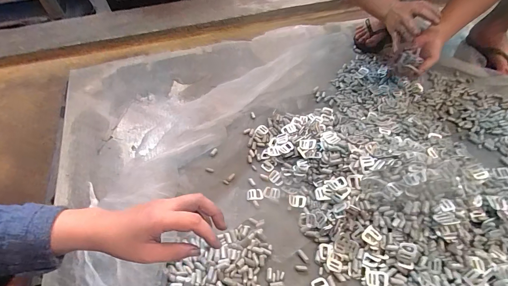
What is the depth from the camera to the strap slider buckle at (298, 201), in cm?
52.2
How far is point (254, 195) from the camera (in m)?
0.539
